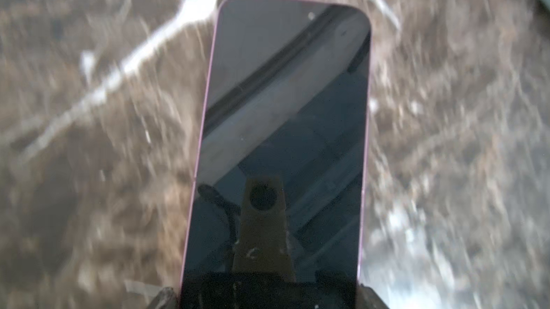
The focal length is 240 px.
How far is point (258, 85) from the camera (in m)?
0.105
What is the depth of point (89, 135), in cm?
10.3
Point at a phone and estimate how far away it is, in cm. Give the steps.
Pixel: (272, 266)
Opposite edges: (195, 174), (363, 193)
Size in the image = √((363 - 195)² + (193 - 174)²) = 169 px
True size ≈ 7.3 cm
Distance = focal length · true size / size in the image = 240 · 7.3 / 169 = 10.4 cm
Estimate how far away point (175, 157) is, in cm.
10.5
